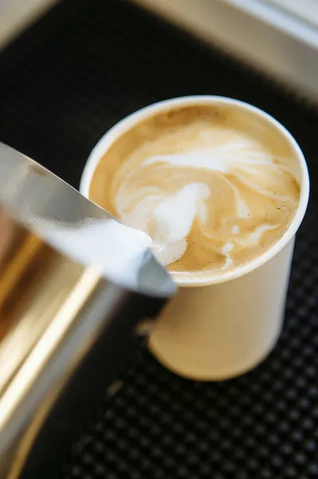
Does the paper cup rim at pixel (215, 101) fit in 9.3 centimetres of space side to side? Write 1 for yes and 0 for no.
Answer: 1
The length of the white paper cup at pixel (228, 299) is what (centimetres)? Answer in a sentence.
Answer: End to end, the white paper cup at pixel (228, 299) spans about 10.3 centimetres.
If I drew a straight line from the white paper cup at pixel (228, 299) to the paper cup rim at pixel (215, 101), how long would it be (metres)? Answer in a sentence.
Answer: Between the white paper cup at pixel (228, 299) and the paper cup rim at pixel (215, 101), the distance is 0.072 metres.
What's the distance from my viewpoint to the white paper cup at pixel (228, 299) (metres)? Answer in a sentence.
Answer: The white paper cup at pixel (228, 299) sits 0.304 metres from the camera.
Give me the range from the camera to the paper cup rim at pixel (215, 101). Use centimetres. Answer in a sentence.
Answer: In camera coordinates, the paper cup rim at pixel (215, 101) has a depth of 31.8 centimetres.
